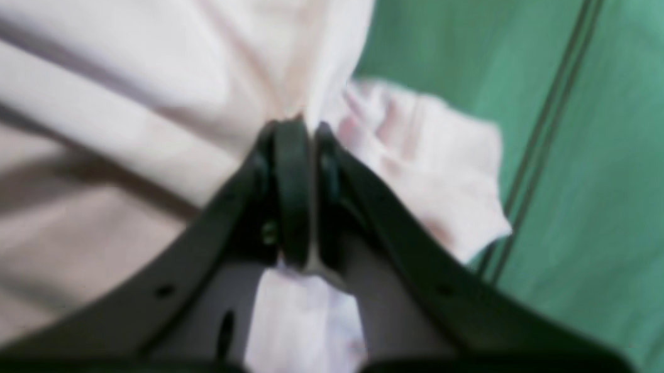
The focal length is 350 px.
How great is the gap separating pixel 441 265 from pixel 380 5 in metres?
0.13

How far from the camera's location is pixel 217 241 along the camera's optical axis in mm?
70

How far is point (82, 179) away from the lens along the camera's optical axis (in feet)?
0.39

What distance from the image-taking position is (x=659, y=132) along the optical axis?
177mm

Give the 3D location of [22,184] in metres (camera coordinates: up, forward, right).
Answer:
(0.001, 0.115, -0.111)

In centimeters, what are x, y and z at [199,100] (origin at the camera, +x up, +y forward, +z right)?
(3.1, 11.9, -4.7)

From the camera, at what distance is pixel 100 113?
0.376 ft

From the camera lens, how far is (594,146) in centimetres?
17.1

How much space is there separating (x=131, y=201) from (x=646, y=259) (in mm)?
233

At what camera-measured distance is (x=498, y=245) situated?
16.2 cm

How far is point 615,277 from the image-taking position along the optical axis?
17.4 cm

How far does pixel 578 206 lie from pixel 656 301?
0.06 metres

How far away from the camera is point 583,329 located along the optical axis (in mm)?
172

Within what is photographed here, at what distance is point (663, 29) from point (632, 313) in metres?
0.14

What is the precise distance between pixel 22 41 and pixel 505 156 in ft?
0.65

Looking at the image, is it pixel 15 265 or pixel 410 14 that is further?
pixel 410 14

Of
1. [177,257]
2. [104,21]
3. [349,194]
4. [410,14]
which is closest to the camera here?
[177,257]

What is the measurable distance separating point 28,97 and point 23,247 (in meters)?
0.05

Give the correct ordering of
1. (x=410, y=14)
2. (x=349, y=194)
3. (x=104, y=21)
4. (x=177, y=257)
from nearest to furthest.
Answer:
(x=177, y=257)
(x=349, y=194)
(x=104, y=21)
(x=410, y=14)

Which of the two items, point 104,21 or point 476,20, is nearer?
point 104,21

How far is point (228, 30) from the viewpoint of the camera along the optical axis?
124 mm

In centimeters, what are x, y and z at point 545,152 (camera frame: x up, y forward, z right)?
(1.6, 16.6, 9.8)

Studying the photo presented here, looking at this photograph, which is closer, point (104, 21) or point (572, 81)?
point (104, 21)
